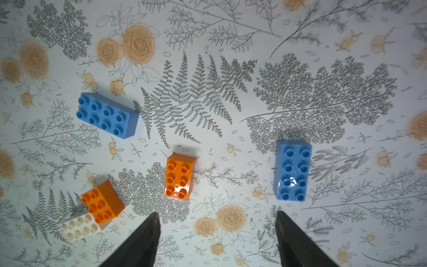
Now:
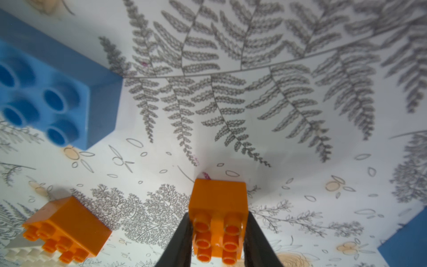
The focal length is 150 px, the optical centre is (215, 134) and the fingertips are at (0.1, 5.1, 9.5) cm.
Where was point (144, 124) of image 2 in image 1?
[146, 130]
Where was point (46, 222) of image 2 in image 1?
[94, 189]
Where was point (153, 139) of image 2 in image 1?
[150, 137]
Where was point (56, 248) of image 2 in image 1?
[94, 211]
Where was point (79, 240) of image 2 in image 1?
[108, 204]
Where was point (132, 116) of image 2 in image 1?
[141, 128]
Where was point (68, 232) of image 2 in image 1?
[103, 197]
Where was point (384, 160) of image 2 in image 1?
[243, 132]
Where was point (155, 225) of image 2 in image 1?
[151, 195]
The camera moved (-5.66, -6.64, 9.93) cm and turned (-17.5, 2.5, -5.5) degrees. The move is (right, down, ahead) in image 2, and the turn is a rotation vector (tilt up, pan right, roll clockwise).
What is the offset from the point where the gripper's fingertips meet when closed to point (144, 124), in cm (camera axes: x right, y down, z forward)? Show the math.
Same point in image 1: (146, 130)
Lens distortion: small
With the camera's turn undone = (146, 130) rotated by (17.5, -2.5, 5.5) degrees = (136, 74)
Disparity in y = 74 - 124 = -50 px
Pixels from centre = 74 - 134 = -60 px
Depth = (focal length · move down - pixels from centre · move ahead) / disparity = (150 · (-6.64) - (-60) · 9.93) / (-50) = (-996 - (-595.8)) / (-50) = -400.2 / (-50) = 8.0 cm
Right of the camera = (x - centre x) · depth / focal length = (144 - 215) · 8.0 / 150 = -3.8 cm
Down from the camera = (y - centre y) · depth / focal length = (124 - 134) · 8.0 / 150 = -0.5 cm
From the fingertips = (right, down, depth) - fingertips = (-3.8, -0.5, 8.0) - (0.1, 5.1, 9.5) = (-3.9, -5.6, -1.5) cm
If I closed now, would that point be between the fingertips? no
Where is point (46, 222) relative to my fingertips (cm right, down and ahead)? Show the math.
Same point in image 1: (94, 189)
Lens distortion: small
With the camera's turn undone = (94, 189) rotated by (17.5, -2.5, 5.5) degrees = (87, 130)
Disparity in y = 130 - 222 = -92 px
Pixels from centre = 130 - 134 = -4 px
Depth = (focal length · move down - pixels from centre · move ahead) / disparity = (150 · (-6.64) - (-4) · 9.93) / (-92) = (-996 - (-39.72)) / (-92) = -956.28 / (-92) = 10.4 cm
Right of the camera ≈ -11.8 cm
Down from the camera ≈ 5.7 cm
From the fingertips = (right, down, depth) - fingertips = (-11.8, 5.7, 10.4) - (0.1, 5.1, 9.5) = (-11.9, 0.6, 0.9) cm
If I closed now, would that point be between the fingertips? no
